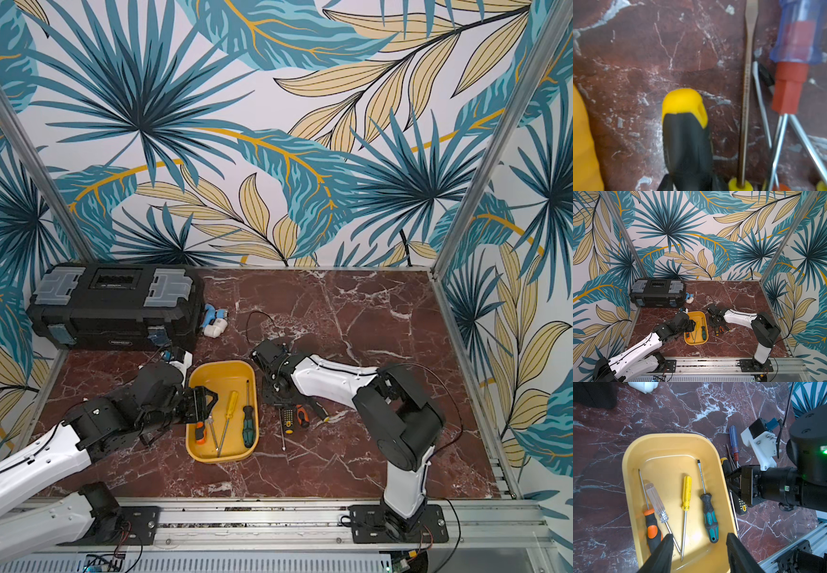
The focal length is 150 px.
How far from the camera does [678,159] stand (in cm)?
7.2

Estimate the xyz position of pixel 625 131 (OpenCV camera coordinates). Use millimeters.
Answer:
(-51, 22, 103)

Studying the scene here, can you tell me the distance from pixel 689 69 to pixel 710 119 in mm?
31

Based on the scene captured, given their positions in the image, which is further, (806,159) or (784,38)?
(806,159)

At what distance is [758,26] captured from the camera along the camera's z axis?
0.08 meters

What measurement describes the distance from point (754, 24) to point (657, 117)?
2.95 inches

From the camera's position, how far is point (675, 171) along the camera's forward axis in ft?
0.24

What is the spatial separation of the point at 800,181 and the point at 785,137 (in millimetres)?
29

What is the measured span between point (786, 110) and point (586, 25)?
120 mm

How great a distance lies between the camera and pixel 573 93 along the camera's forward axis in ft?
0.29

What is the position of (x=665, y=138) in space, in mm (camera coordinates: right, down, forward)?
(-16, 19, 73)

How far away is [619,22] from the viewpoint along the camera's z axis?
88 mm

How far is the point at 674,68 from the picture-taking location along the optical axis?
9.1 cm

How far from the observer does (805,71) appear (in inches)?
2.74

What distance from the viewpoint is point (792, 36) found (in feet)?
0.22

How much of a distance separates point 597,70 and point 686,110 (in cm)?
6.8

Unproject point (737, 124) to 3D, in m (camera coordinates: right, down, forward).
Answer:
(0.022, 0.016, 0.094)

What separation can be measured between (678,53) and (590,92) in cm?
6.5

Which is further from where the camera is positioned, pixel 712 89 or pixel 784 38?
pixel 712 89

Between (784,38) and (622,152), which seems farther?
(622,152)

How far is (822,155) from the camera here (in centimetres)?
9.3
